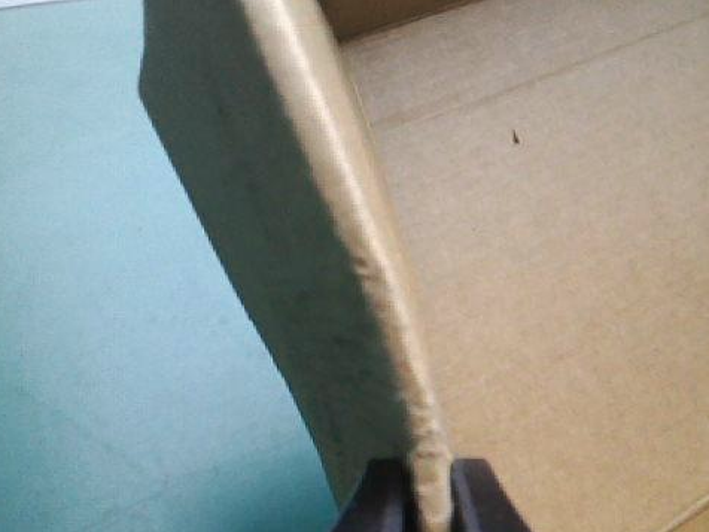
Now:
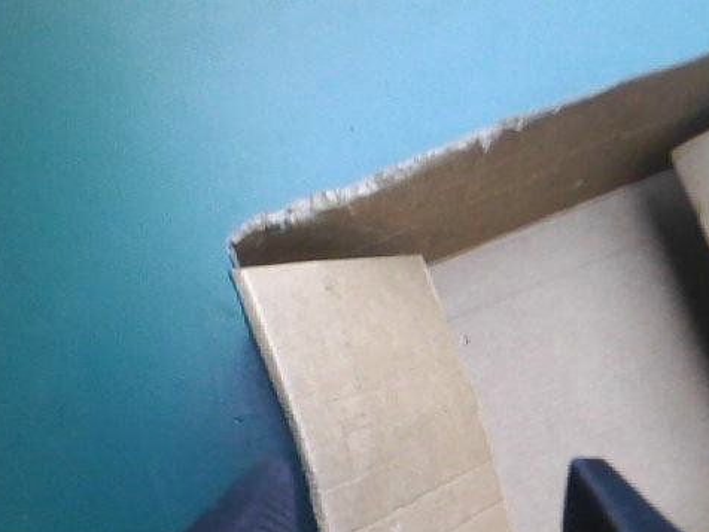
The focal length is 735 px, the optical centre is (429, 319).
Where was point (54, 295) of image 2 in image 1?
out of view
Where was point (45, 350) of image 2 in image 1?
out of view
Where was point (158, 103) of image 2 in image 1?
out of view
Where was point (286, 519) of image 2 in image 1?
on the gripper
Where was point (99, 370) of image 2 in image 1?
out of view
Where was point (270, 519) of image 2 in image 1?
on the gripper
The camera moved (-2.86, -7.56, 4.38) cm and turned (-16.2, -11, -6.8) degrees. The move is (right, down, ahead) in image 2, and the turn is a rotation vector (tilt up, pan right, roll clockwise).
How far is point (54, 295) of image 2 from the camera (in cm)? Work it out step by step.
Match in image 1: out of view, so can't triangulate
Depth by eye: about 32.1 cm
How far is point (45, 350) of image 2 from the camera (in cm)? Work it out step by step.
Match in image 1: out of view, so can't triangulate
Depth by eye: about 31.8 cm
